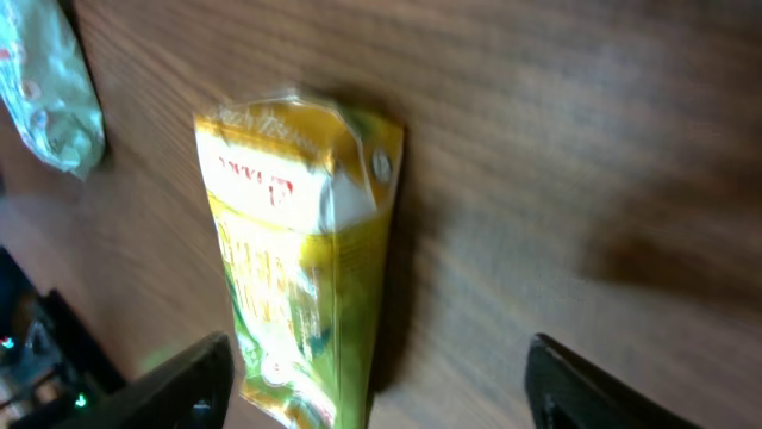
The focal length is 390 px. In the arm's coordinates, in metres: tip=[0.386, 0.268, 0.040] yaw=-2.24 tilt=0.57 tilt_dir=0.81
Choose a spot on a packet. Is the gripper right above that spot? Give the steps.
Packet: at (300, 154)
Going straight down, the gripper lands at: (452, 272)
Error right in the picture ≈ -0.030 m
Error up in the picture ≈ 0.044 m
Picture right, in the arm's axes = (cos(yaw), sin(yaw)) = (cos(-2.24), sin(-2.24)) = (-0.620, -0.784)
Picture up, in the arm's axes = (-sin(yaw), cos(yaw)) = (0.784, -0.620)
Move = error right · picture right + error up · picture up = -0.030 · (-0.620, -0.784) + 0.044 · (0.784, -0.620) = (0.053, -0.004) m
Goal = tip + move = (0.386, 0.268) + (0.053, -0.004) = (0.439, 0.264) m
Distance to move = √(0.053² + (-0.004)²) = 0.053 m
Lined up (within 0.02 m)? 0.053 ≥ 0.02, so no
